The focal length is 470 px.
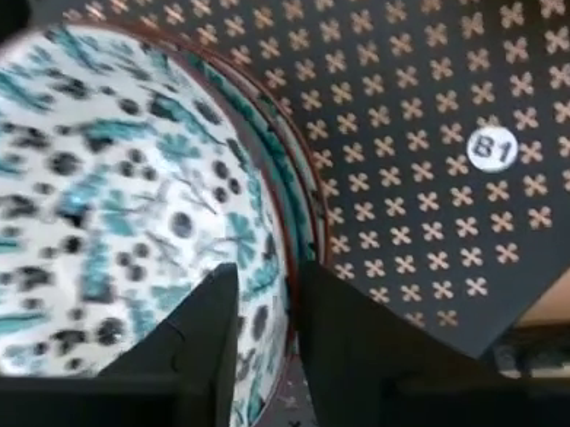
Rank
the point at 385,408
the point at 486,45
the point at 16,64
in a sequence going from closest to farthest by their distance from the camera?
1. the point at 385,408
2. the point at 16,64
3. the point at 486,45

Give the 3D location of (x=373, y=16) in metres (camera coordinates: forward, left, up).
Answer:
(0.166, -0.030, 0.068)

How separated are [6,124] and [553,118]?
0.178 metres

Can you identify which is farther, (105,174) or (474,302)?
(474,302)

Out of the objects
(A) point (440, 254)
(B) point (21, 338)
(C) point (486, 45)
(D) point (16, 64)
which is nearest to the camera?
(D) point (16, 64)

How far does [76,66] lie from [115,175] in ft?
0.144

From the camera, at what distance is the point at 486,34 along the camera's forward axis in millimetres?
165

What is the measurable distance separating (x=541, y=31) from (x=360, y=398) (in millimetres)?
145

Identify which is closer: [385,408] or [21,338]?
[385,408]

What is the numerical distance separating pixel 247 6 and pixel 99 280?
115mm

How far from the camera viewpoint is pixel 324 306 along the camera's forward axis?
8.5 cm

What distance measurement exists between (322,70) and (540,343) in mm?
243

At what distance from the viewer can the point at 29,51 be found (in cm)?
11.5

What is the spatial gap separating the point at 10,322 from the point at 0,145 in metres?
0.059

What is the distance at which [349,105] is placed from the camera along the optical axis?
0.584ft

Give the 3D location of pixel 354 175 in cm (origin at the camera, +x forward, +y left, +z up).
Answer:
(18.5, -2.6, 1.5)

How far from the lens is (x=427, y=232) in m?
0.186

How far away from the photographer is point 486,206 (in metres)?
0.180

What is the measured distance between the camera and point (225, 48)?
0.587ft

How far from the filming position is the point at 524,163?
6.87 inches

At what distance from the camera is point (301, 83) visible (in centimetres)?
17.8

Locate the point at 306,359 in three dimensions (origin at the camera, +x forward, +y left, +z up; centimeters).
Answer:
(9.7, -0.4, -3.0)
